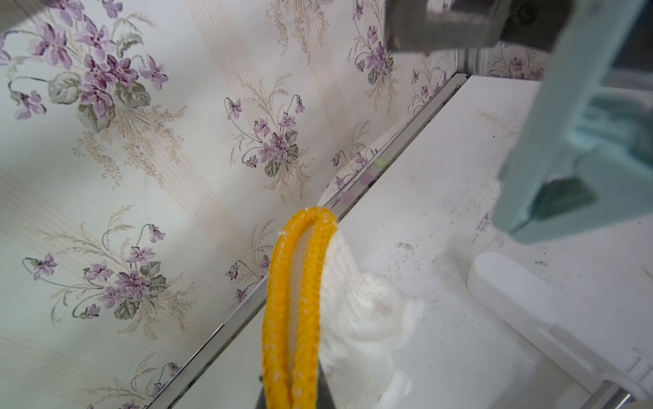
From where the picture was taken, the surface at 222,361 is about 33.1 centimeters away.
The camera is separated from the surface at 381,161 by 47.1 centimeters.
From where the picture was taken, the surface at 561,380 is about 24.9 centimeters away.
Along the camera's viewing axis, the surface at 77,111 is 21.0 centimeters out.
Seen from the camera, the surface at 280,122 lies further off than the surface at 492,367 by about 9.4 centimeters.
The z-distance from the camera to the surface at 218,312 is 37.4 centimeters.
